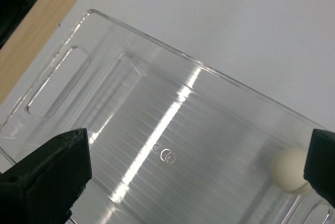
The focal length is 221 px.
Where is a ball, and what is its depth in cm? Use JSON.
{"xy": [287, 169], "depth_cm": 18.0}
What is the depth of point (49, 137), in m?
0.29
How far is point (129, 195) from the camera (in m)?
0.25
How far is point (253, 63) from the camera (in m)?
0.25
